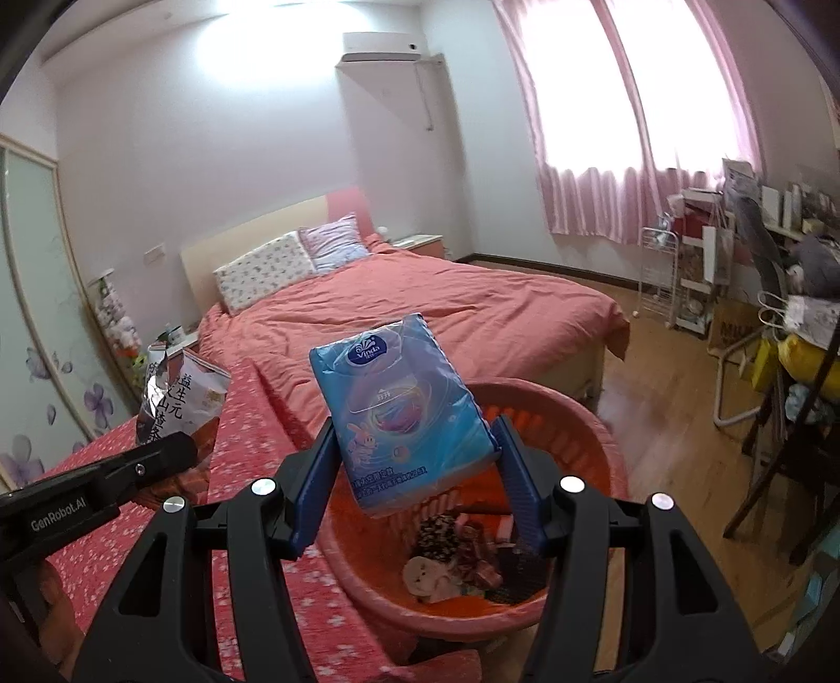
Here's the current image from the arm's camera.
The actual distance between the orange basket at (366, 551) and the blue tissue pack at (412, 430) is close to 22.7 centimeters.
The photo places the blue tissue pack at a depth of 10.2 centimeters.
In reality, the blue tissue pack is 4.6 centimeters wide.
